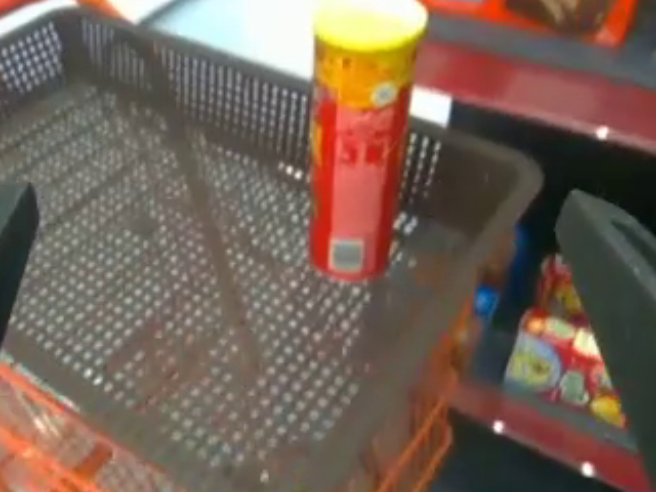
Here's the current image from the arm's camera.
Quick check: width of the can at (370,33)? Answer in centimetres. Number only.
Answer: 6.3
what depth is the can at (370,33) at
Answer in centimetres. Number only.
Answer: 38.0
